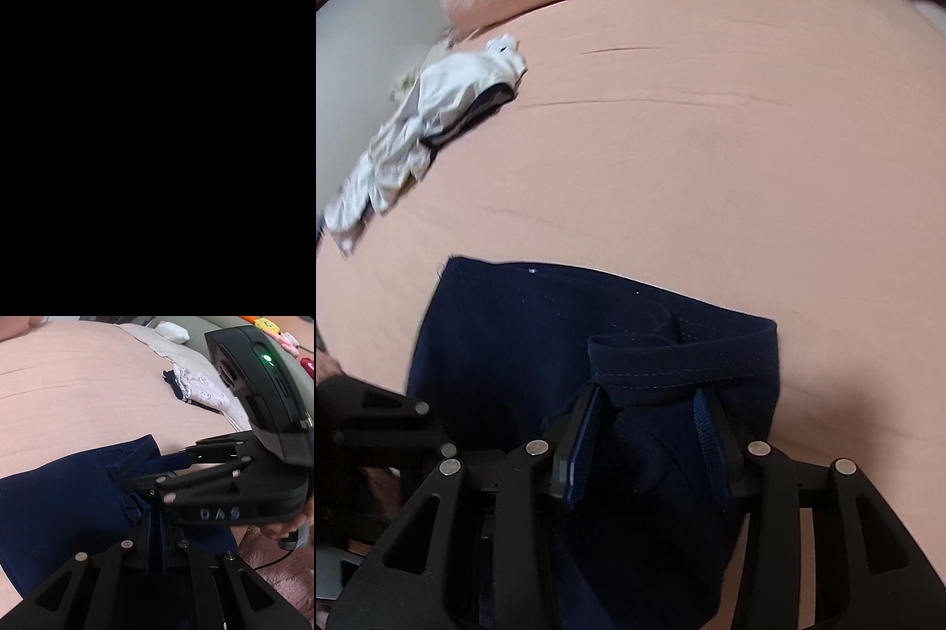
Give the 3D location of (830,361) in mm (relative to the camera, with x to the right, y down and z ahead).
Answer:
(102, 24, 131)

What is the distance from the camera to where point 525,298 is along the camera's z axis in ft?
0.554

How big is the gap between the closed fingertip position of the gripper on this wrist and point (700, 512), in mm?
54

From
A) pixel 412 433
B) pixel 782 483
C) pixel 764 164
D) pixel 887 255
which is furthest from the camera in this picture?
pixel 764 164

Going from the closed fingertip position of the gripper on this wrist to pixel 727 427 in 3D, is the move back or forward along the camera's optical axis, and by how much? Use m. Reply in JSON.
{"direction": "back", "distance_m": 0.040}

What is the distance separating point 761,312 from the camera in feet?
0.487

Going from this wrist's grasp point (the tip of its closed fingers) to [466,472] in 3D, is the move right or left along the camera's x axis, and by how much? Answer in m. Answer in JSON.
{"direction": "left", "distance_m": 0.052}

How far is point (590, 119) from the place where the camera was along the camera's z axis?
226 millimetres

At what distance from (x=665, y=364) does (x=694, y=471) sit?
0.045 metres

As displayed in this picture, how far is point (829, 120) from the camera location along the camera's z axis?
161 mm

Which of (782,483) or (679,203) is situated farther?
(679,203)

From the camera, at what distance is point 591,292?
157 mm

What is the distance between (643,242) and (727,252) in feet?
0.163

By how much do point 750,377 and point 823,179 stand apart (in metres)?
0.141

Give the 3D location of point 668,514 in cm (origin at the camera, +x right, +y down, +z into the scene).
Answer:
(1.5, 8.3, 10.7)

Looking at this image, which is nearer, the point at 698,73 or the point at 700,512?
the point at 700,512

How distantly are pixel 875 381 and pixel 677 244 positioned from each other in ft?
0.450

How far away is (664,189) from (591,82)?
18.4 cm

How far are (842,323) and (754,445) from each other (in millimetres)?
102

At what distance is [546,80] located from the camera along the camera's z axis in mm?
278

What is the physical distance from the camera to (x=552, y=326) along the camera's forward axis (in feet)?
0.519

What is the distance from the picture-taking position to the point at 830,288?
14.0 cm

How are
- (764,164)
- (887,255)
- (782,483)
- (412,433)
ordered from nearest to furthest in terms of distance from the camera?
1. (782,483)
2. (412,433)
3. (887,255)
4. (764,164)

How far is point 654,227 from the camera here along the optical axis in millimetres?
179

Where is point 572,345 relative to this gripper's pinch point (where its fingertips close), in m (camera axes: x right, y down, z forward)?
(-0.035, -0.024, 0.023)

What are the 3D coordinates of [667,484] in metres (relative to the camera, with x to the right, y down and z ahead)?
(0.014, 0.067, 0.107)

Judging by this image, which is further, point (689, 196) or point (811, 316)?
point (689, 196)
